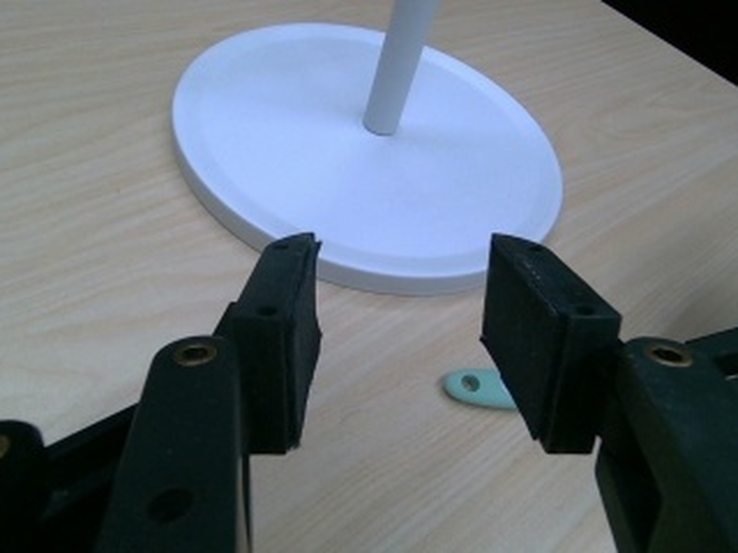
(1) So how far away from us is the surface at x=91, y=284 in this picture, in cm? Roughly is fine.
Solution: It's roughly 18 cm from the lens.
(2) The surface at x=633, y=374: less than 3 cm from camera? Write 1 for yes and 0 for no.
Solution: 0
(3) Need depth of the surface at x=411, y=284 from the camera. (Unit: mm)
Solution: Maybe 210 mm.
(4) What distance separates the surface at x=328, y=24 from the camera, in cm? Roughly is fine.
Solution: Close to 32 cm.
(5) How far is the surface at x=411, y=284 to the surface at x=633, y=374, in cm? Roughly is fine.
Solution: Close to 14 cm.
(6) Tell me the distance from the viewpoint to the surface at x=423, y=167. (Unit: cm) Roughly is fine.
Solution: Estimated at 26 cm.
